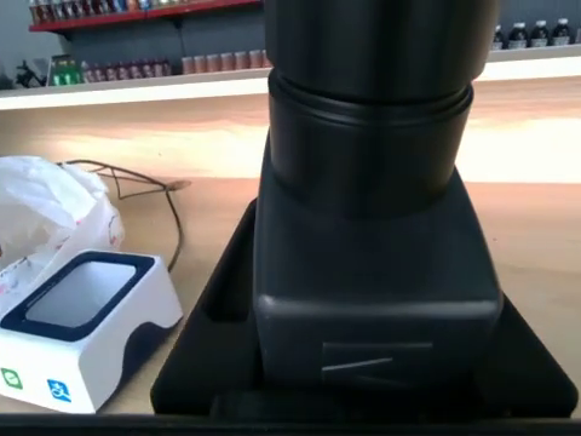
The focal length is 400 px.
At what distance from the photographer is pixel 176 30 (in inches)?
94.19

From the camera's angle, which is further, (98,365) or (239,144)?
(239,144)

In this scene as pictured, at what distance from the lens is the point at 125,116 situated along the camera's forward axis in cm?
72.7

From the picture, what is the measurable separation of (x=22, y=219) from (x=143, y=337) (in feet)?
1.091

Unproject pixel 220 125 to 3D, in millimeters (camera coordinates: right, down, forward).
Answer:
(-116, -155, 669)

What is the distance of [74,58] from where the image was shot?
2.622 metres

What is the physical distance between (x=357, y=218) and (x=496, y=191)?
53.4 centimetres

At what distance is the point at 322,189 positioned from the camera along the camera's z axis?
0.227 feet

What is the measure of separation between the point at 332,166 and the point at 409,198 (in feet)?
0.050

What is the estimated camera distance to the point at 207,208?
601 millimetres

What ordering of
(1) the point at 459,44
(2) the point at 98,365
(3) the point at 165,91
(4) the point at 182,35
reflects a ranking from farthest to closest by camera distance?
(4) the point at 182,35, (3) the point at 165,91, (2) the point at 98,365, (1) the point at 459,44

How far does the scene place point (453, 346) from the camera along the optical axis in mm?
63

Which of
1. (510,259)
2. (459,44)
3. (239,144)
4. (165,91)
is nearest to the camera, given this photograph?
(459,44)

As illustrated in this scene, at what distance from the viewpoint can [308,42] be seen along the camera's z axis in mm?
57

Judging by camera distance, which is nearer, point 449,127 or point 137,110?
point 449,127

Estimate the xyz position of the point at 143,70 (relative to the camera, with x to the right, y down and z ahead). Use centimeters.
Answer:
(-86.3, -86.7, 236.9)

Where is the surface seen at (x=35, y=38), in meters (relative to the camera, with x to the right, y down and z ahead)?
(-1.630, -1.154, 2.606)

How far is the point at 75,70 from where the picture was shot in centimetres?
257.7

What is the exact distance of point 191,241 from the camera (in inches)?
20.41

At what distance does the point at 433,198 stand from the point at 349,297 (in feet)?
0.087

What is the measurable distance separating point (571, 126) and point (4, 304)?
63.1 centimetres

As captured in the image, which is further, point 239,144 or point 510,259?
point 239,144

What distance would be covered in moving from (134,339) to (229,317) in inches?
8.87
